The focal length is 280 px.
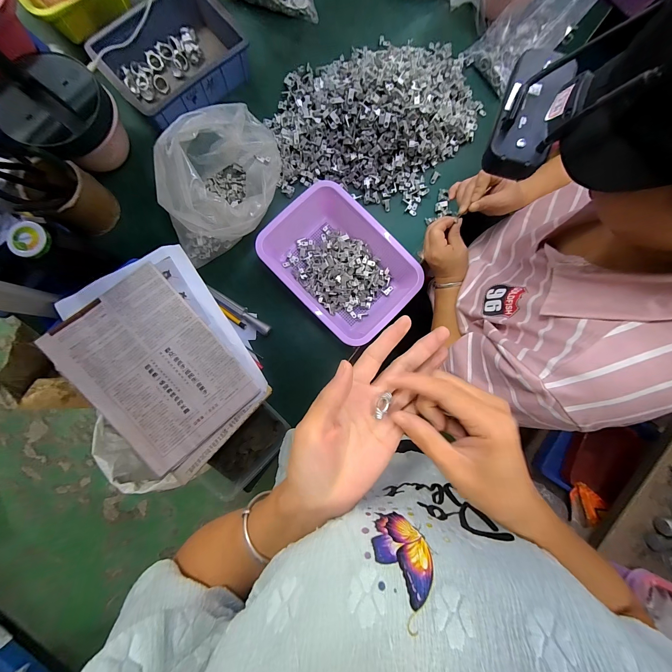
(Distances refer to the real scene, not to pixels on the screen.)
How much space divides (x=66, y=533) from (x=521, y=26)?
2.291 metres

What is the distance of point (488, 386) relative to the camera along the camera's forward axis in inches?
14.97

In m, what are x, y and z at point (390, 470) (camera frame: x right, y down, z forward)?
(0.061, 0.151, 0.317)

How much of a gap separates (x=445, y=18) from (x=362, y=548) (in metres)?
0.984

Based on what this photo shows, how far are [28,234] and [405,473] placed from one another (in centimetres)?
57.2

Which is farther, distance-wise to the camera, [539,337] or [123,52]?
[123,52]

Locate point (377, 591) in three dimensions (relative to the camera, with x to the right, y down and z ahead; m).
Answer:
(0.023, 0.140, 0.154)

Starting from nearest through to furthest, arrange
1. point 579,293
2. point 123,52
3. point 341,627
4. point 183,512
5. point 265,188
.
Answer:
1. point 341,627
2. point 579,293
3. point 265,188
4. point 123,52
5. point 183,512

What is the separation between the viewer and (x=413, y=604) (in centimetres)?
15.3

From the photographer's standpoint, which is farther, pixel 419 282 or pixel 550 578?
pixel 419 282

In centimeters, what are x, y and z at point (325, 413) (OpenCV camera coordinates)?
(-0.6, 4.8, 17.3)

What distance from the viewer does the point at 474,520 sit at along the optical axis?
215 mm

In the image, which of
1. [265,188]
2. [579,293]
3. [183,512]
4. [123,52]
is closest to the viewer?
[579,293]

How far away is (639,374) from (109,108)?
0.828 metres

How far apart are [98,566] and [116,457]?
100.0 cm

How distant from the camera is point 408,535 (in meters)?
0.183

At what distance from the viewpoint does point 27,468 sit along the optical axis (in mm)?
1174

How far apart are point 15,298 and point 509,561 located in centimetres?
63.4

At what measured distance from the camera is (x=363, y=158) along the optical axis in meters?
0.555

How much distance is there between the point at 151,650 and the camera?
158 mm

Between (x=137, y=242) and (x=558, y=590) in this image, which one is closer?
(x=558, y=590)

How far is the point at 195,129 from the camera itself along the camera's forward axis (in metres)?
0.399

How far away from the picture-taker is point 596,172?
223 millimetres
